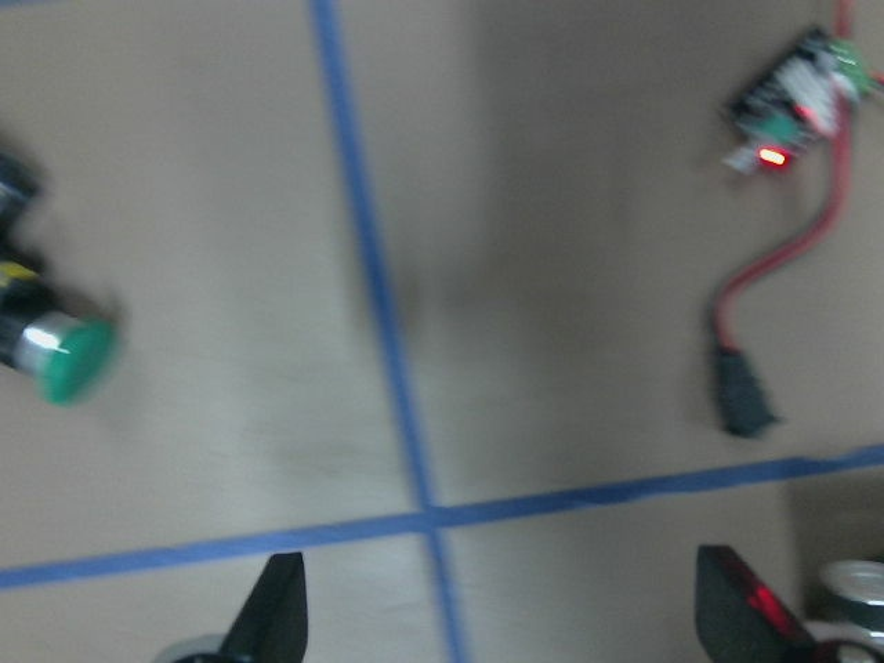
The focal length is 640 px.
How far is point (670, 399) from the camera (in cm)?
28.6
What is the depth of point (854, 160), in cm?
27.1
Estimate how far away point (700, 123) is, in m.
0.267
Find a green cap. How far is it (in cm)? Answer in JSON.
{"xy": [75, 365], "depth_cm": 25.7}
